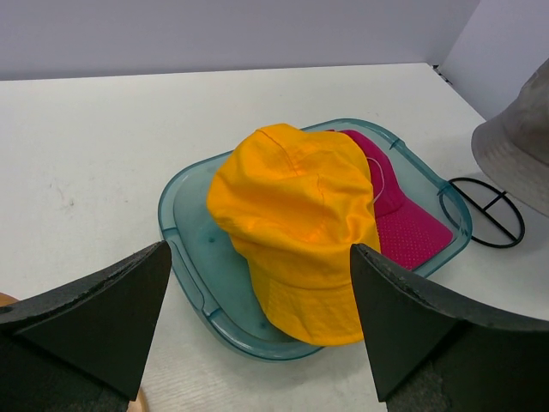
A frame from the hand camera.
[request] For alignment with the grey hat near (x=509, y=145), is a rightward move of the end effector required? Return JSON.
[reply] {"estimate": true}
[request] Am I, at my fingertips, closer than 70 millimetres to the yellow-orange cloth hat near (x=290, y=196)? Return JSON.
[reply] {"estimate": false}
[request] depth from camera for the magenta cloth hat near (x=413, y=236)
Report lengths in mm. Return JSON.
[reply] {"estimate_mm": 383}
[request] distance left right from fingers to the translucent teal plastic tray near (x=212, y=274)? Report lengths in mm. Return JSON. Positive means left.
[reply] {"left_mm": 70}
